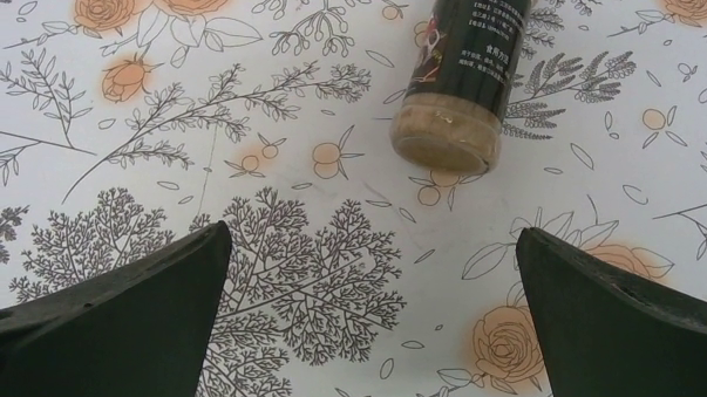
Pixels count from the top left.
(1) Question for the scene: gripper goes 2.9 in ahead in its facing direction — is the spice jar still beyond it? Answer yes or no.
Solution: No.
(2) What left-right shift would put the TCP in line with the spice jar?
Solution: Right by 1.4 in.
